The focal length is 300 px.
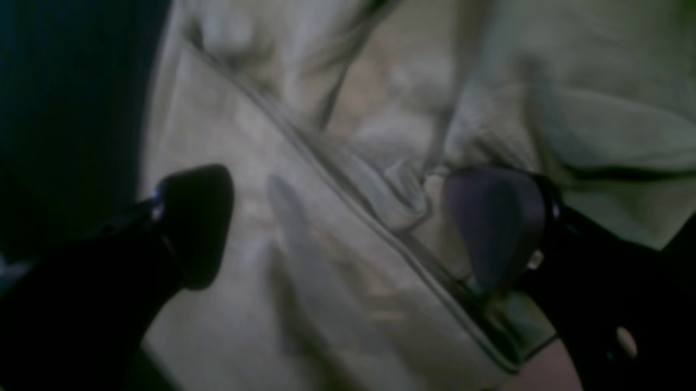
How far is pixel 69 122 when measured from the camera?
20.9 cm

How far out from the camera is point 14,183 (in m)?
0.26

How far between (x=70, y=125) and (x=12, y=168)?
0.373ft

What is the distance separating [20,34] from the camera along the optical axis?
0.20 metres

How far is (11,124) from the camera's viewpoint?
233mm

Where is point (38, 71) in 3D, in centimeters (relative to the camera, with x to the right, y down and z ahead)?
(-22.2, -9.0, 20.3)

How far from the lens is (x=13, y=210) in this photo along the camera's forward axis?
0.28 m

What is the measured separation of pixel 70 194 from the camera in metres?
0.24

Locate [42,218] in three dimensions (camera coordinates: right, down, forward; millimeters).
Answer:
(-285, 18, 265)

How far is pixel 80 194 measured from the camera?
231 mm

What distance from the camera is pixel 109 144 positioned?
204 millimetres

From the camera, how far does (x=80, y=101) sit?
199mm

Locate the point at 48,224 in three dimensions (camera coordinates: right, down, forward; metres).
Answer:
(-0.277, 0.023, 0.264)
